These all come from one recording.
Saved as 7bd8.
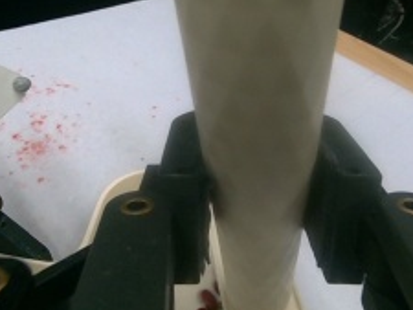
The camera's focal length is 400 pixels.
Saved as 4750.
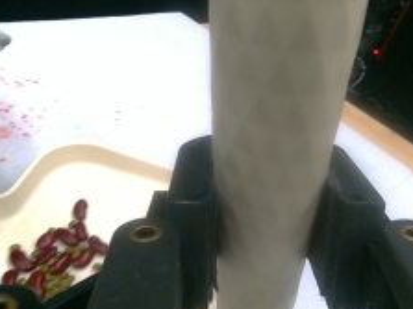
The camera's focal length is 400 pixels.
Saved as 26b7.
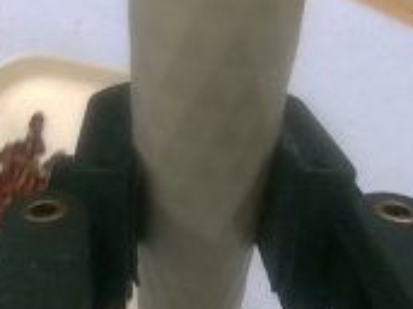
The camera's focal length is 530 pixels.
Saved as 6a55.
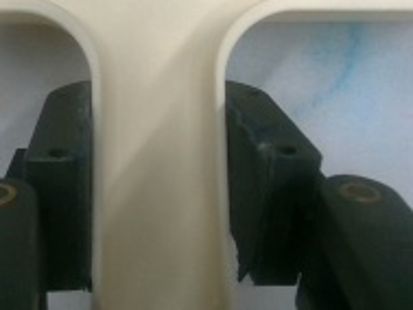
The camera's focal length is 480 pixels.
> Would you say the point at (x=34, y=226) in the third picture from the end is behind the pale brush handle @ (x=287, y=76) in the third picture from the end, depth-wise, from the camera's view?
yes
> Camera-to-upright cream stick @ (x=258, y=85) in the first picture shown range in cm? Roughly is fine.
6
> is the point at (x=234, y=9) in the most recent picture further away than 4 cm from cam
yes
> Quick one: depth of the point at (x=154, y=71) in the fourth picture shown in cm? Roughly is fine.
10
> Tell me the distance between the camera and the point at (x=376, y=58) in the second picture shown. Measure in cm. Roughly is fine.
186
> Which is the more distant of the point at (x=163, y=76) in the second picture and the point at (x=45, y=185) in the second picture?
point at (x=163, y=76) in the second picture
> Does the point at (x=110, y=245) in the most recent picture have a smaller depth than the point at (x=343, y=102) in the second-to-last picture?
yes
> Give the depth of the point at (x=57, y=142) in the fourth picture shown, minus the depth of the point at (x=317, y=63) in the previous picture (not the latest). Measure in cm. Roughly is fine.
-34
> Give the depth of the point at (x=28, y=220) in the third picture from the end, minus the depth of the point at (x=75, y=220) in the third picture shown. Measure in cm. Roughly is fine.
18
